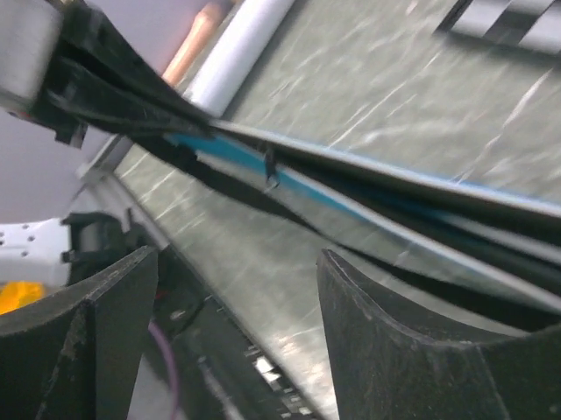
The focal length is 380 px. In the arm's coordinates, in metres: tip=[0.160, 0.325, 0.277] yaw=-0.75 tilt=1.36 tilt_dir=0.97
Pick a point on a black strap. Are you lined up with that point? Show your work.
Black strap: at (513, 314)
Where the gripper would land if lowered vertically: (409, 332)
Gap right in the picture ≈ 0.084 m
Gap up in the picture ≈ 0.008 m
Picture right, in the arm's axes = (cos(yaw), sin(yaw)) = (cos(-0.75), sin(-0.75)) = (0.732, -0.682)
Picture up, in the arm's axes = (-sin(yaw), cos(yaw)) = (0.682, 0.732)
Move = gap right · picture right + gap up · picture up = 0.084 · (0.732, -0.682) + 0.008 · (0.682, 0.732) = (0.067, -0.051) m
Goal = tip + move = (0.160, 0.325) + (0.067, -0.051) = (0.227, 0.274) m
Length of the move = √(0.067² + (-0.051)²) = 0.084 m
Lined up (within 0.02 m)? 0.084 ≥ 0.02, so no
